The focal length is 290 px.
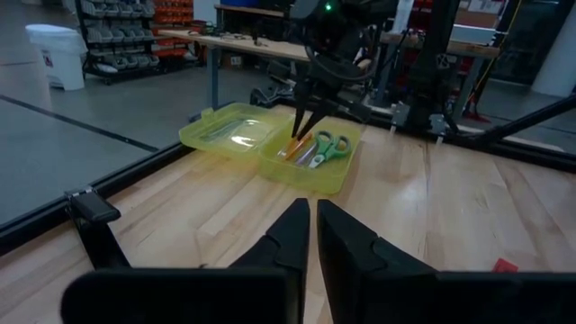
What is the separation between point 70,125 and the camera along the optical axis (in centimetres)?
239.7

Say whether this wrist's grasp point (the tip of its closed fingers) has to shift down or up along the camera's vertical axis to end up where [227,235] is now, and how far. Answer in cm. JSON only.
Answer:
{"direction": "down", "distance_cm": 6.1}

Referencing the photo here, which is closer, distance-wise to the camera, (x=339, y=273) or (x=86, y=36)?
(x=339, y=273)

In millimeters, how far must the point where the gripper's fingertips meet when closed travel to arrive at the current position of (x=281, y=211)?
278

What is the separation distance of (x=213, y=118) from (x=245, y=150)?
5.75 inches

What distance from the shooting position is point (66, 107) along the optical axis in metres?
2.74

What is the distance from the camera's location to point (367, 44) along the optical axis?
47.2 cm

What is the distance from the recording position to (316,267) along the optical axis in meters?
0.31

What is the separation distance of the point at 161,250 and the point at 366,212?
0.26 metres

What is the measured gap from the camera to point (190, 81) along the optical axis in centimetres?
399.4

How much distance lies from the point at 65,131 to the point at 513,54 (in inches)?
223.78

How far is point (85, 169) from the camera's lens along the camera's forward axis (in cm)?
186.1

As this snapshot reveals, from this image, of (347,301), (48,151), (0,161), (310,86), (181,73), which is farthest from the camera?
(181,73)

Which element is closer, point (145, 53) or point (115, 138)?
point (115, 138)

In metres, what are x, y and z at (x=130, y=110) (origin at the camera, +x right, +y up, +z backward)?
(-1.557, 0.535, -2.834)

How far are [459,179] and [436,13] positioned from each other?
1.117ft

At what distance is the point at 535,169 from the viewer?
598 mm

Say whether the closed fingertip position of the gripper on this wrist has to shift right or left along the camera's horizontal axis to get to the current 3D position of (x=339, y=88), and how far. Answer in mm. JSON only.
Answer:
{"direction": "right", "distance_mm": 67}

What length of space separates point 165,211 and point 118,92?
3.56m

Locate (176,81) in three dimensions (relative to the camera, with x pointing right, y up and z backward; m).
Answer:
(-1.529, 1.127, -3.920)

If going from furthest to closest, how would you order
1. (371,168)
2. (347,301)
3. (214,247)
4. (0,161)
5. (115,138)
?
(115,138) > (0,161) > (371,168) > (214,247) > (347,301)

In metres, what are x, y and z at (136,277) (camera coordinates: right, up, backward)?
(-0.019, -0.014, -0.035)

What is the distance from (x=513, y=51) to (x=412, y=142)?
16.504 feet

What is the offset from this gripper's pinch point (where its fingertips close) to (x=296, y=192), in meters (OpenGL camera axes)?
(-0.001, -0.021, -0.316)

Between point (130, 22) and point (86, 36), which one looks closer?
point (86, 36)

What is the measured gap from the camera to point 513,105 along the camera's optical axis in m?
3.77

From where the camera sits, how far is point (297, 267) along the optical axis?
0.06m
